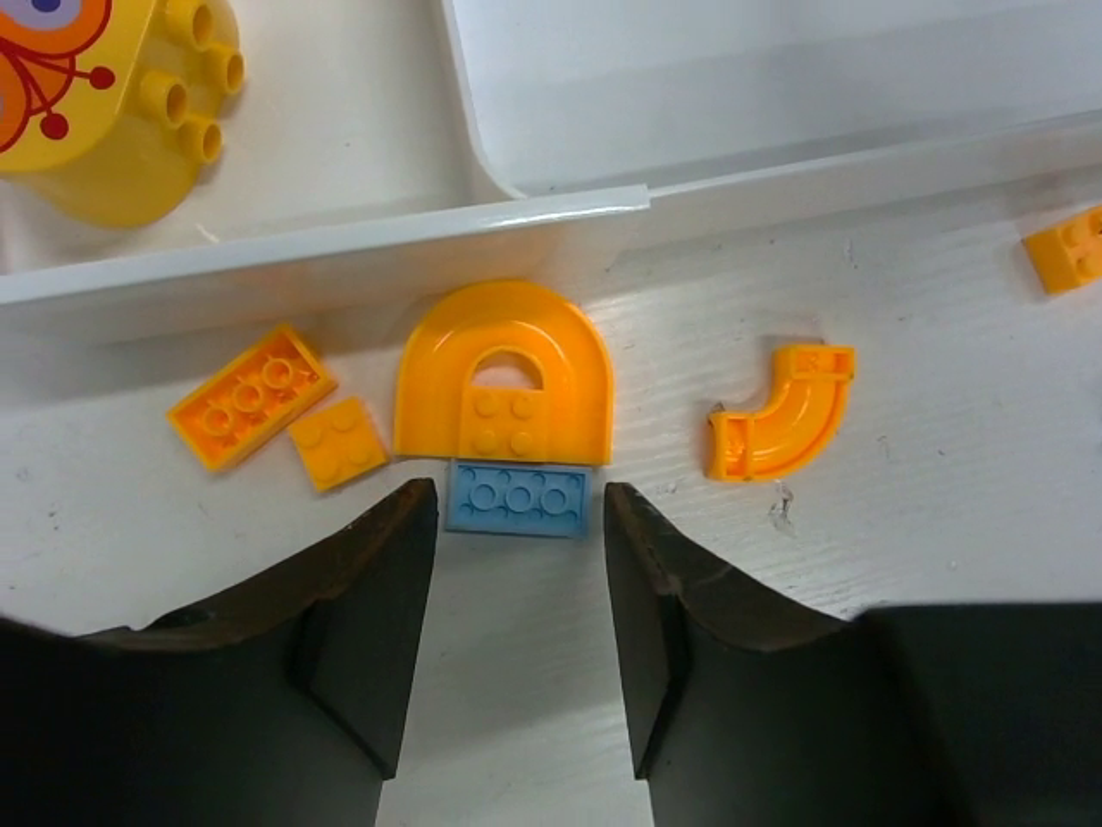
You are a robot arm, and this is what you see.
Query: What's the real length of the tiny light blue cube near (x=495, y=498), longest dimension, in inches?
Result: 1.2 in.
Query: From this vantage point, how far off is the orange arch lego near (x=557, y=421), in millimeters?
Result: 151 mm.
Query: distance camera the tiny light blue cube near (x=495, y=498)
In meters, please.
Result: 0.151 m.
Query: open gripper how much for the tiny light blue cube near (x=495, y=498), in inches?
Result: 0.6 in.
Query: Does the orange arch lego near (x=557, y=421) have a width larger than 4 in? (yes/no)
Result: No.
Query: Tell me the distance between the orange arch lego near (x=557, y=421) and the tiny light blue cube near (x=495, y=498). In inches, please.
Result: 0.9 in.
